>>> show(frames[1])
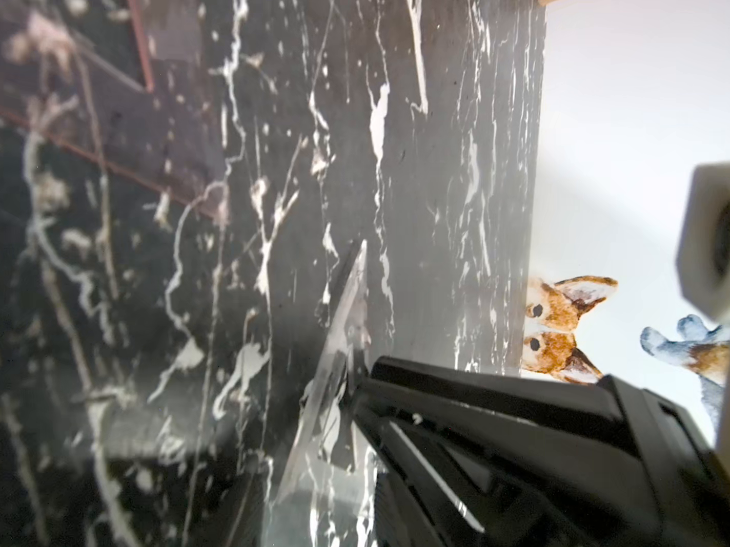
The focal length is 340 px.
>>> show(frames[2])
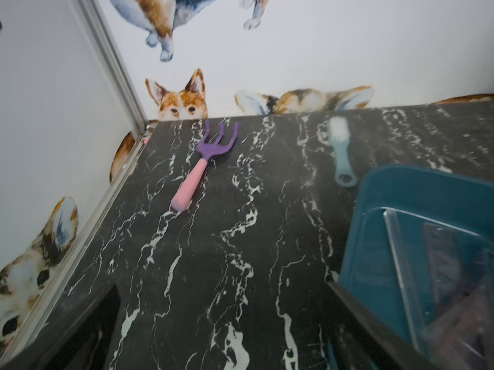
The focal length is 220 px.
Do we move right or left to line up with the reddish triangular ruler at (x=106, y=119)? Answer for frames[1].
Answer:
The reddish triangular ruler at (x=106, y=119) is positioned to the gripper's left.
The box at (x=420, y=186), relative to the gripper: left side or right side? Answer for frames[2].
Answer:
Aligning the TCP with the box at (x=420, y=186) requires a shift to the right.
